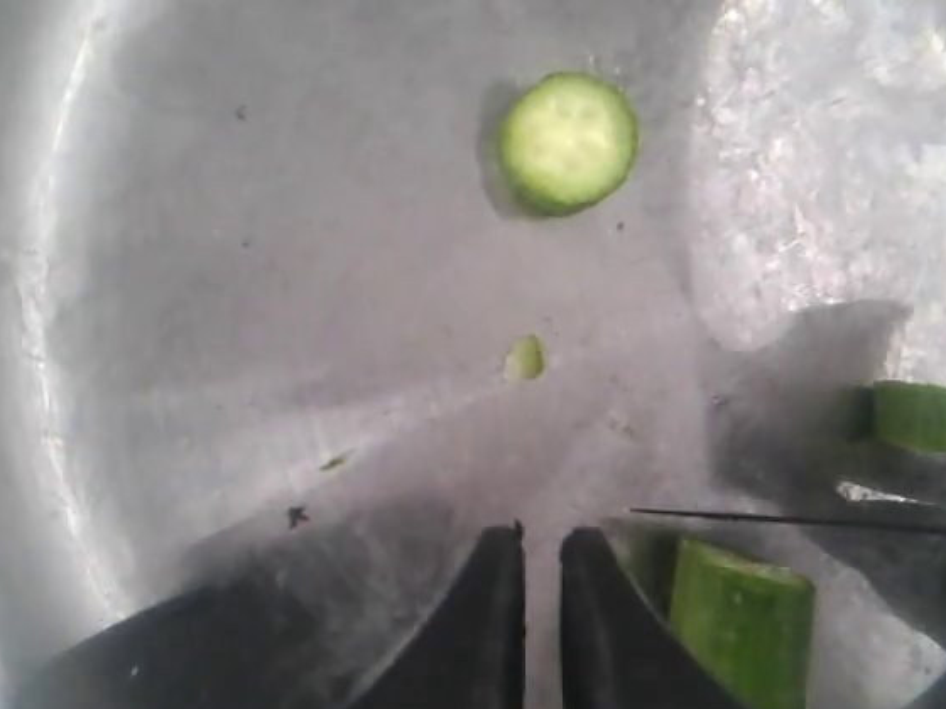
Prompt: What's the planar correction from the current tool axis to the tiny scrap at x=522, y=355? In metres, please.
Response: Left: 0.003 meters and up: 0.022 meters

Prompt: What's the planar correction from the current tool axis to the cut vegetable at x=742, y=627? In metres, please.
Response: Right: 0.032 meters and down: 0.015 meters

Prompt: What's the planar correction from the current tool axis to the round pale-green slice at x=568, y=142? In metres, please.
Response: Right: 0.004 meters and up: 0.058 meters

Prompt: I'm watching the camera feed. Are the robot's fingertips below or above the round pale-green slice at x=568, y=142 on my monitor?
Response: Below

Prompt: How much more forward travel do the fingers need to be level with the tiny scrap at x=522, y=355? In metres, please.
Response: ~0.039 meters

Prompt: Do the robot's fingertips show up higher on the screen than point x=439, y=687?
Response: Yes

